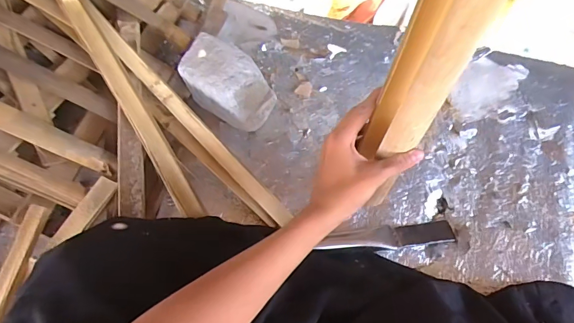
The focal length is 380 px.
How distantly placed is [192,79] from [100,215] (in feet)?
0.783

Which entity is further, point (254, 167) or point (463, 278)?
point (254, 167)

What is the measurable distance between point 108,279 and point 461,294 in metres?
0.413

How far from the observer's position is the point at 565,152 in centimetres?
62.0

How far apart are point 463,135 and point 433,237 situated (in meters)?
0.193

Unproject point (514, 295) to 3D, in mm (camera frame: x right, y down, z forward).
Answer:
(291, 171, 488)

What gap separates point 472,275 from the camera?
541 millimetres

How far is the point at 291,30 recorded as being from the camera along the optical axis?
0.773 m

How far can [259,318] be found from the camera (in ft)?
1.255

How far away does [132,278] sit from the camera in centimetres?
39.1

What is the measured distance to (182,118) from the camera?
0.574 m

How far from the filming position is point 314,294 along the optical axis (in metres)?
0.421

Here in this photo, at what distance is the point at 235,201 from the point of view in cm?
59.6

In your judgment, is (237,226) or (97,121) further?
(97,121)

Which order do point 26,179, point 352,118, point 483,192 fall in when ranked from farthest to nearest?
point 483,192 > point 26,179 > point 352,118

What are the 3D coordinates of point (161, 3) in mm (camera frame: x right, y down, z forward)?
(-232, -294, 709)

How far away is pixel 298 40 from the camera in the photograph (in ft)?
2.490

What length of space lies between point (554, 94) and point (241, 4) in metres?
0.616

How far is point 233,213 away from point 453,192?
1.144 feet

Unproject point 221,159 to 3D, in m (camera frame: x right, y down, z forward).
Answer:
(-0.098, -0.003, 0.571)

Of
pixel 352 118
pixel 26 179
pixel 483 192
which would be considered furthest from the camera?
pixel 483 192

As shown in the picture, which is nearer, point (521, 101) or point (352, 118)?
point (352, 118)

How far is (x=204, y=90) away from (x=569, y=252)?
58.6 centimetres
